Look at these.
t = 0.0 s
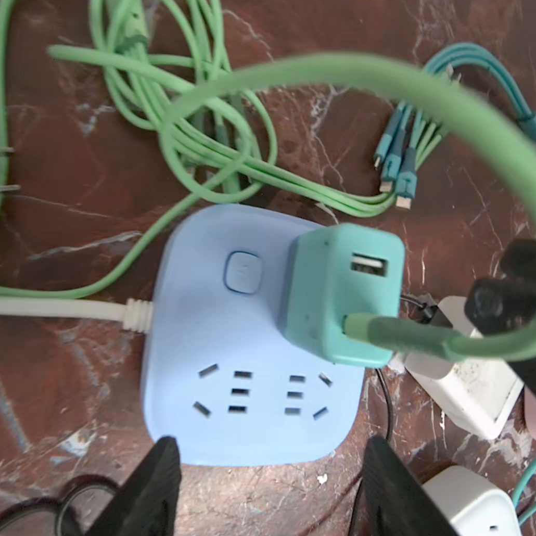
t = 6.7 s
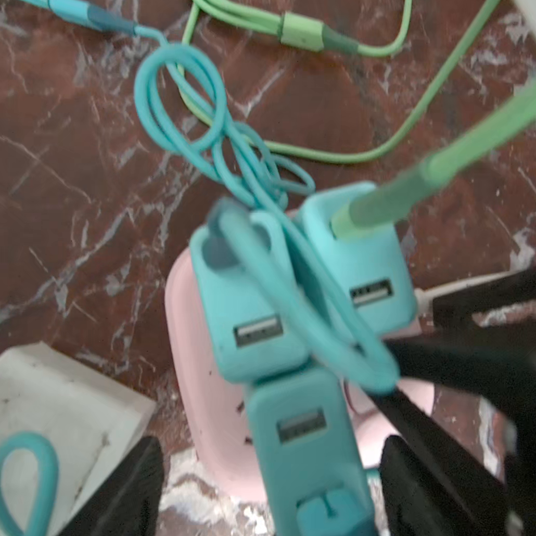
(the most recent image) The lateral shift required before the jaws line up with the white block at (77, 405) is 2.7 in to the left.
